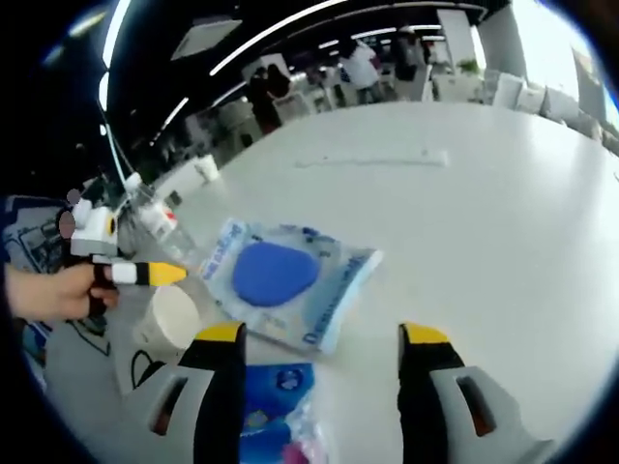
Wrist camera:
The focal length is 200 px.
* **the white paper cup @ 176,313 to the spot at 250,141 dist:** 4705 mm
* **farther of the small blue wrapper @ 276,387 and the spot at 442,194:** the spot at 442,194
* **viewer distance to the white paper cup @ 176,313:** 168 mm
